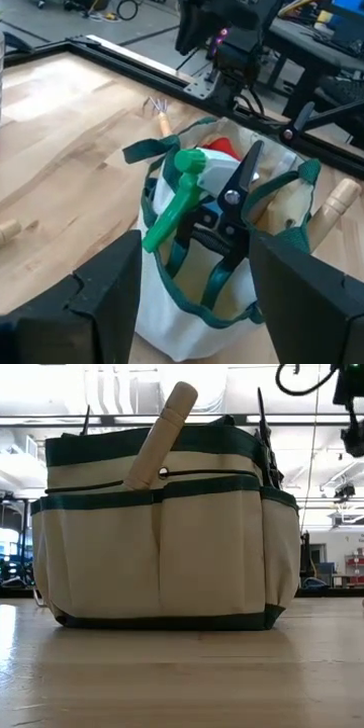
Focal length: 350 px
tool tip to the green spray bottle @ (173, 215), distance please
[centimetres] Number only.
=> 11.6
